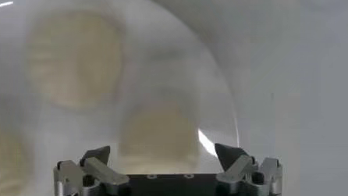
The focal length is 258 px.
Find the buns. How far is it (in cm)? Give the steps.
Position in the image: (72, 56)
Opposite edges: (74, 12), (74, 108)
Size in the image = 108 - 12 = 96 px
Physical size ~ 8.4 cm
Distance from the camera = focal length * physical size / size in the image = 258 * 8.4 / 96 = 22.6 cm
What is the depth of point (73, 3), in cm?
22.0
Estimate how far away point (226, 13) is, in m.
0.282
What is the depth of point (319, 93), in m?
0.320
